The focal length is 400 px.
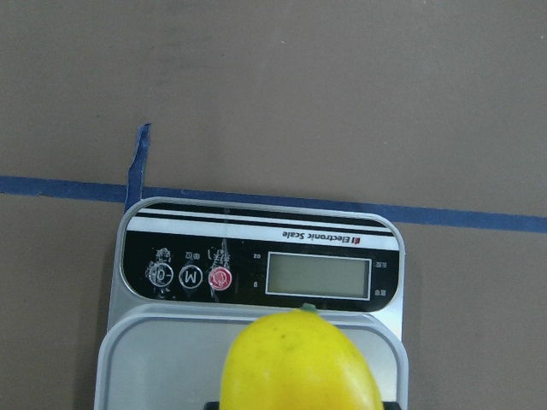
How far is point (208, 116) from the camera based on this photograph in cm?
22.6

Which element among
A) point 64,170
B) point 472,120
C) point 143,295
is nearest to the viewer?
point 143,295

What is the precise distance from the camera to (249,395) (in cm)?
13.8

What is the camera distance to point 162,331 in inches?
7.28

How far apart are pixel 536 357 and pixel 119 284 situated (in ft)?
0.789

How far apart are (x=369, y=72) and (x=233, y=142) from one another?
0.300 feet

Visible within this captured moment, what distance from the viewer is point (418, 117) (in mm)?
237

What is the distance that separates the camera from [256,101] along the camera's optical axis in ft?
0.752

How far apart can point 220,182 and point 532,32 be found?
8.53 inches

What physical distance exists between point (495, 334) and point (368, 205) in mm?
107

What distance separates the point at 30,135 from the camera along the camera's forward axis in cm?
21.8

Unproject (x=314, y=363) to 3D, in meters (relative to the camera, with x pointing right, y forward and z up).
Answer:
(0.014, 0.138, -0.055)

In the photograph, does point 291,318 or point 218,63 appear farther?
point 218,63

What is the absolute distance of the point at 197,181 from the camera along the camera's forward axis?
0.733ft

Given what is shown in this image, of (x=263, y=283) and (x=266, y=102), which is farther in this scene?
(x=266, y=102)

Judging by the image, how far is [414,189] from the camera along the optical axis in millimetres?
234

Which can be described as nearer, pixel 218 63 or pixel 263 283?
pixel 263 283

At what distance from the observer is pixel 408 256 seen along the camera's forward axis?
0.231 metres

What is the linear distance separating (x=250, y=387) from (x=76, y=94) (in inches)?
7.16

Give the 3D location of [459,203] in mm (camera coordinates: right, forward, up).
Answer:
(111, 236, 2)

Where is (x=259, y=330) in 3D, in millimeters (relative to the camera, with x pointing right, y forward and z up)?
(-5, 152, -48)

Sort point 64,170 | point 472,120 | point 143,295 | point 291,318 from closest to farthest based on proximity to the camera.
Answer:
point 291,318
point 143,295
point 64,170
point 472,120
